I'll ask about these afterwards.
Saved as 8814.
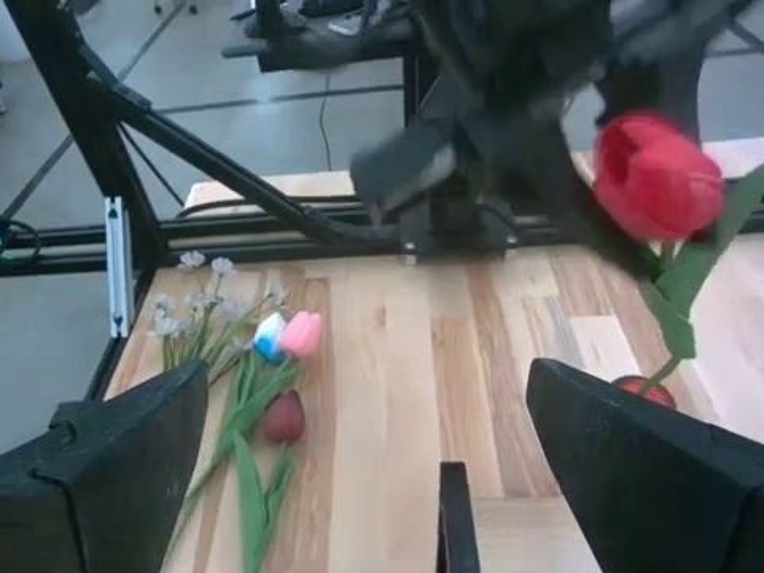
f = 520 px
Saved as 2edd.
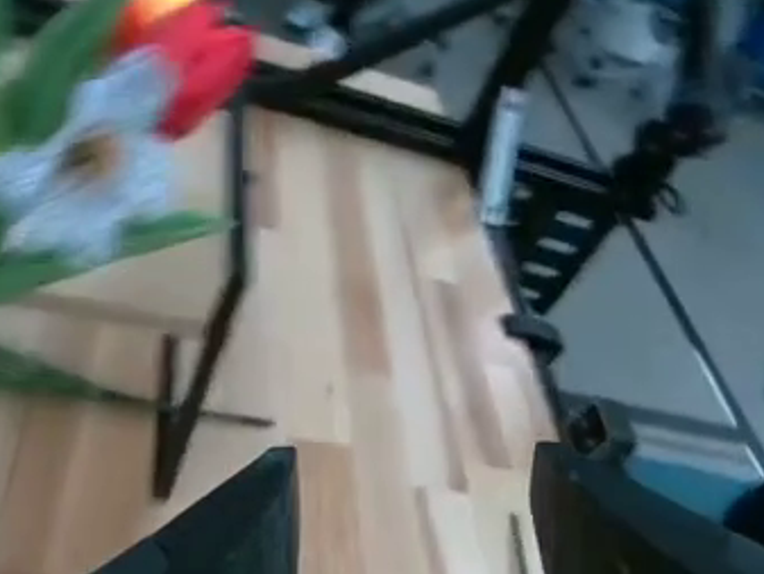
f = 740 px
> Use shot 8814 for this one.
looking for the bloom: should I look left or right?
Right
